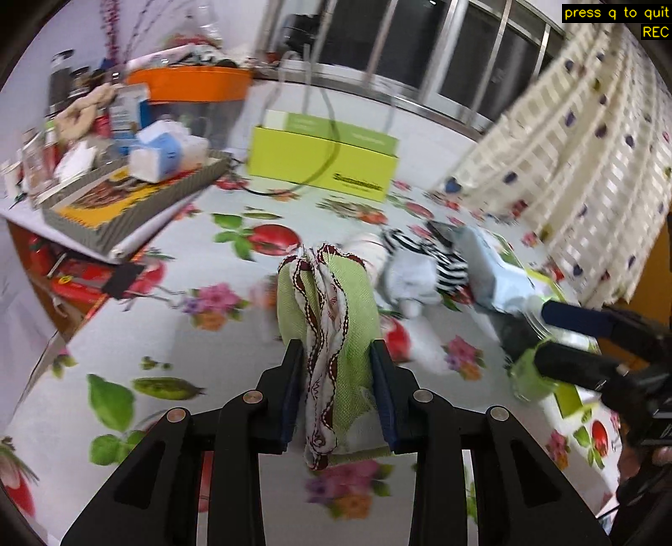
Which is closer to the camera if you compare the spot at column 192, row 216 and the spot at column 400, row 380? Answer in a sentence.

The nearer one is the spot at column 400, row 380.

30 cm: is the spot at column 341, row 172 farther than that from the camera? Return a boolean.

True

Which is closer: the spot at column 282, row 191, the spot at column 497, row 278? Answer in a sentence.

The spot at column 497, row 278 is closest.

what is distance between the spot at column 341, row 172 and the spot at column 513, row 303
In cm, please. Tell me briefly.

35.8 cm

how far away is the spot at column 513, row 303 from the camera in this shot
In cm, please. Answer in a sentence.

Its depth is about 27.1 cm.

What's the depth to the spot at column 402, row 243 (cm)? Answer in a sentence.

It's about 32.6 cm away.

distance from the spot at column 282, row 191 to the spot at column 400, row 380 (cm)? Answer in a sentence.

I'd say 39.2 cm.

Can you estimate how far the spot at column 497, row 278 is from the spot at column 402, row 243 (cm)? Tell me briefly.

Roughly 13.1 cm.

